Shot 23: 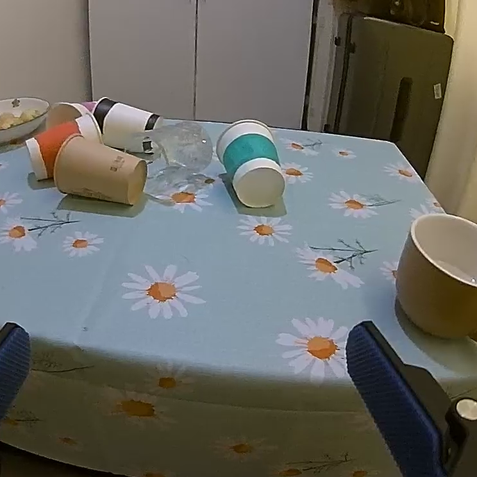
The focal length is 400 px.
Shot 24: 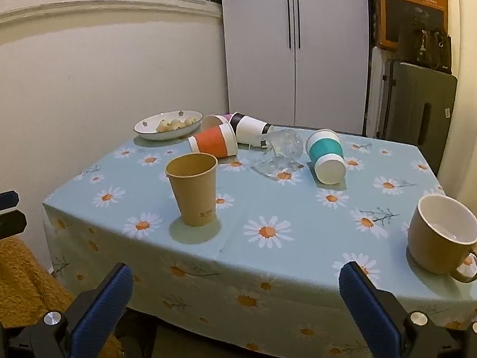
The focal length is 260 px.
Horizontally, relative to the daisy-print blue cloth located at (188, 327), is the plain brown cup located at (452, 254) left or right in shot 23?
Right.
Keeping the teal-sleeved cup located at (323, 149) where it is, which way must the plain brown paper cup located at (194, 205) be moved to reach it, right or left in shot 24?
Right.
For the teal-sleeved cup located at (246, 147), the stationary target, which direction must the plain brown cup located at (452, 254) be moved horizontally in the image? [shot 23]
Left.
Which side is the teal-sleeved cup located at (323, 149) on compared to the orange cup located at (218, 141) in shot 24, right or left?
Right.
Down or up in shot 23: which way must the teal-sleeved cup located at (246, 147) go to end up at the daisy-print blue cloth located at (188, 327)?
Down.
